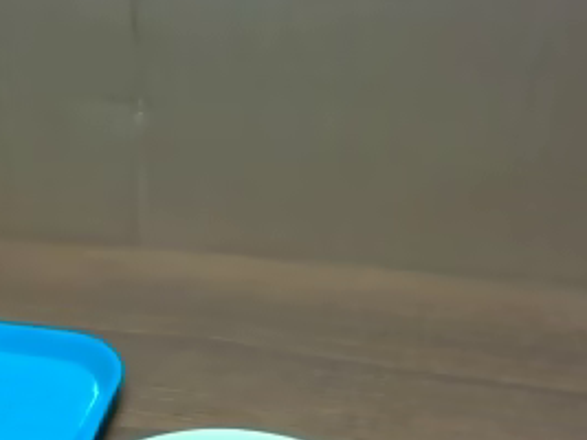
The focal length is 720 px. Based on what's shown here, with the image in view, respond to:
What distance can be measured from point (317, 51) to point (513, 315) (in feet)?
0.819

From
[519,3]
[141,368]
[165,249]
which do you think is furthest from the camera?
[165,249]

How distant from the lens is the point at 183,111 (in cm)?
59.6

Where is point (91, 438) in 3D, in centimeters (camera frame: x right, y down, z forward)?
(-10.6, 11.5, 35.6)

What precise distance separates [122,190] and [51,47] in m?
0.134

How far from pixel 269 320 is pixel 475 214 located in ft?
0.657

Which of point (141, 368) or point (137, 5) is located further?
point (137, 5)

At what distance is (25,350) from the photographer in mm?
446

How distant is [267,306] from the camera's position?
21.54 inches

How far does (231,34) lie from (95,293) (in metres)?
0.231

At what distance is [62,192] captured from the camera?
0.624 m

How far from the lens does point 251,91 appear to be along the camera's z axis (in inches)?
23.17

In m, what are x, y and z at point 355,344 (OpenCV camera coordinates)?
(0.041, 0.086, 0.505)

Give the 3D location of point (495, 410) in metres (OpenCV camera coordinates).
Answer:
(0.119, 0.115, 0.447)

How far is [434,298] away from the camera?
1.919 ft

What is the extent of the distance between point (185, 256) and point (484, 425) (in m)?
0.296

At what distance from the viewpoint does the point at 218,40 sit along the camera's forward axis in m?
0.576

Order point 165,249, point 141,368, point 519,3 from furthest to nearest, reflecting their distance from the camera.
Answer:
point 165,249
point 519,3
point 141,368

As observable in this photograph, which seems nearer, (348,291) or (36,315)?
(36,315)

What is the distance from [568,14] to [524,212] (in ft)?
0.492

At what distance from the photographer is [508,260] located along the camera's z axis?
0.627 m

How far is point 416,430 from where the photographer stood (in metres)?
0.419
